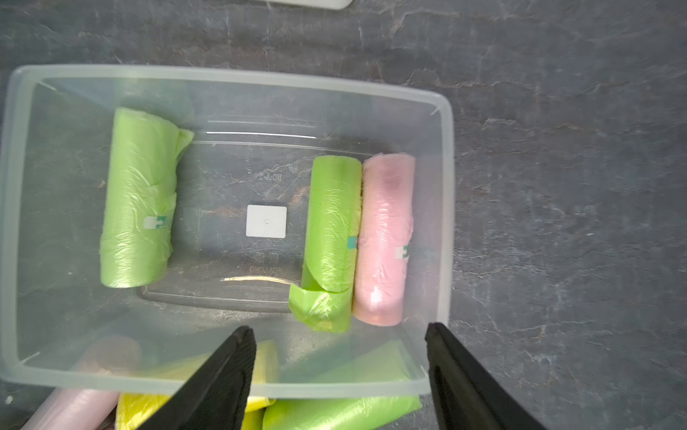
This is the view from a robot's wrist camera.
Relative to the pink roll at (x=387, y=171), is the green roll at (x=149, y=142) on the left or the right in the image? left
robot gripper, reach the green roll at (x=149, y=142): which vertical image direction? up
